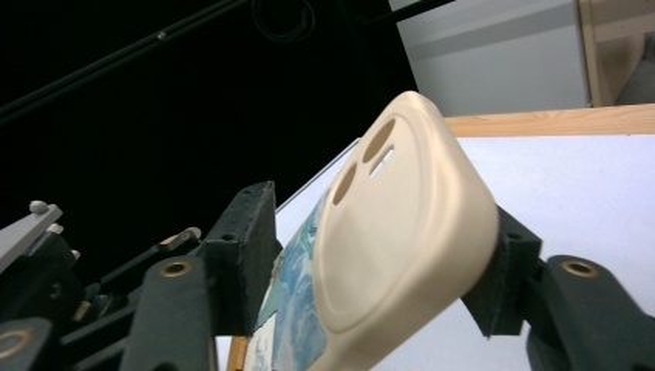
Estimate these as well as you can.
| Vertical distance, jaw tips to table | 185 millimeters |
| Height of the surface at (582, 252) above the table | 0 millimeters |
